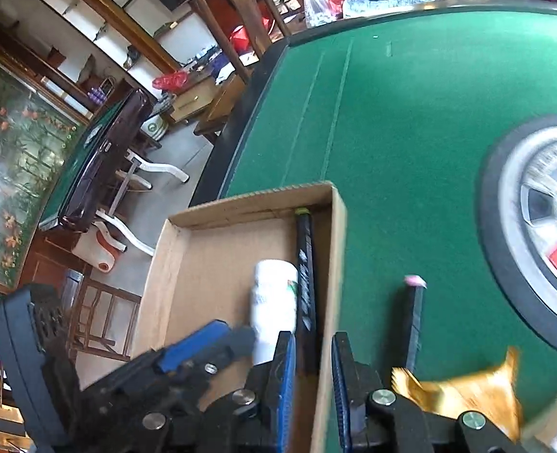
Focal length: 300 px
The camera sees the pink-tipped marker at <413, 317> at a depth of 175 mm.
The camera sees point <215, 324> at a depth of 210 mm.
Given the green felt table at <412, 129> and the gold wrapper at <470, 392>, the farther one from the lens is the green felt table.
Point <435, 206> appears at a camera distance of 215 mm.
